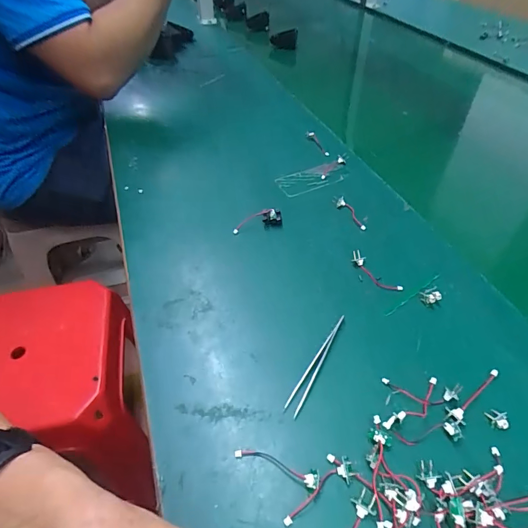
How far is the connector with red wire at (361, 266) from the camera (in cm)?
38.4
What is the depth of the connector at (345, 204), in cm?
45.3
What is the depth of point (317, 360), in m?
0.315
